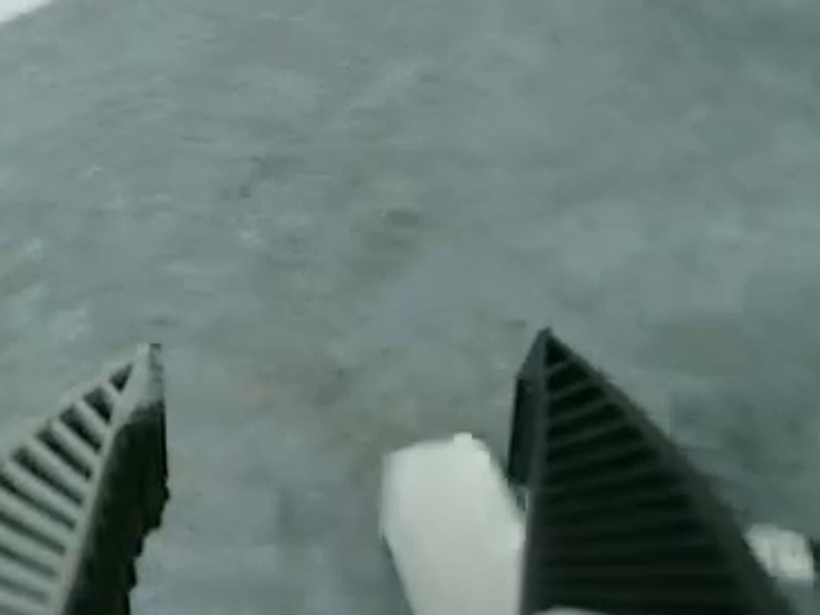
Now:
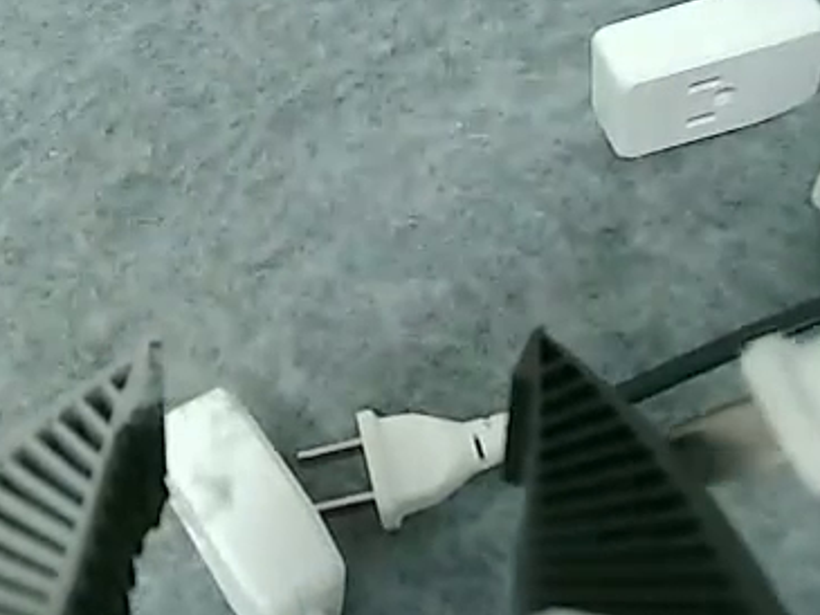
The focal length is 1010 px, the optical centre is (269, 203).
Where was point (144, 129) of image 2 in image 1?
[409, 171]
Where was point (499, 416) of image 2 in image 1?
[764, 547]
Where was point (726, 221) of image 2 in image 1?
out of view
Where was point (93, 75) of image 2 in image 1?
[370, 108]
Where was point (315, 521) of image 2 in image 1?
hidden
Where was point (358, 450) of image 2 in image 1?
hidden
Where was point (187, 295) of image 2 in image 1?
[432, 338]
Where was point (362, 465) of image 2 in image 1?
hidden
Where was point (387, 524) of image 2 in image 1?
out of view
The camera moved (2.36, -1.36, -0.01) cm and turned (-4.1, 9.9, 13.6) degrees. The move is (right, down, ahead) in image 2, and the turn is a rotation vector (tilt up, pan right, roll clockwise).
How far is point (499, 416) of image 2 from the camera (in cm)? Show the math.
In image 1: (764, 547)
Lens distortion: small
Corrected for the turn = (764, 547) rotated by (4.1, -9.9, -13.6) degrees = (609, 353)
Shift in x = 609 - 499 = 110 px
Pixels from centre = 609 - 269 = 340 px
Depth = (focal length * move right - pixels from centre * move ahead) / shift = (1010 * 2.36 - 340 * (-0.01)) / 110 = (2383.6 - (-3.4)) / 110 = 2387 / 110 = 21.7 cm
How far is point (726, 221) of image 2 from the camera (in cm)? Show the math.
In image 1: out of view, so can't triangulate
Estimated depth: about 23.0 cm
